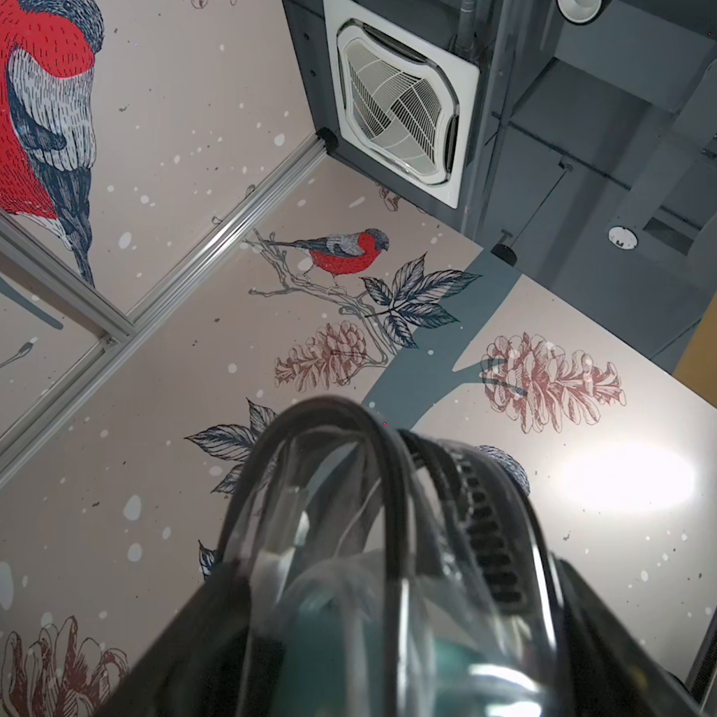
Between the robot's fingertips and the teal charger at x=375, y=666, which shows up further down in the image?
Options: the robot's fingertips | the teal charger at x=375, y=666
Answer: the teal charger at x=375, y=666
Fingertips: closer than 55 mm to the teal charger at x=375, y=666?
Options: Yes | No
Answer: Yes
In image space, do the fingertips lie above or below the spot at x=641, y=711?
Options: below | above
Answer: above
